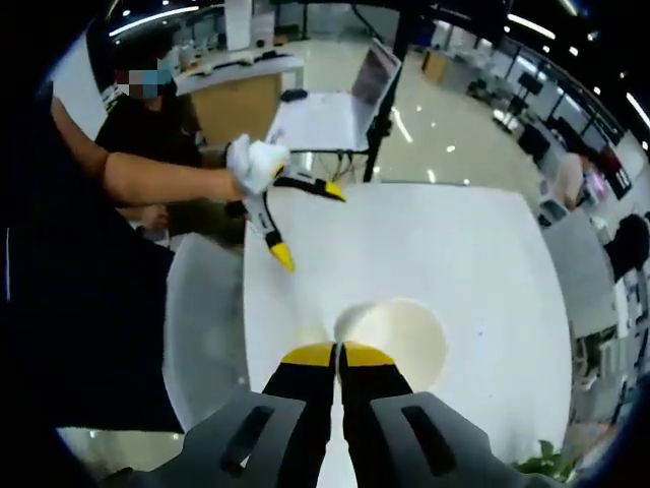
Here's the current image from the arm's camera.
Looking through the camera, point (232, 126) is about 1.59 m away.
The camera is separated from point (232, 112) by 1.46 m.
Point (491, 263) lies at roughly 0.56 m from the camera.
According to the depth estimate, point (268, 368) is 0.39 m from the camera.
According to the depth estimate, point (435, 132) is 2.41 m from the camera.
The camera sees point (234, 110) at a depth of 1.44 m.
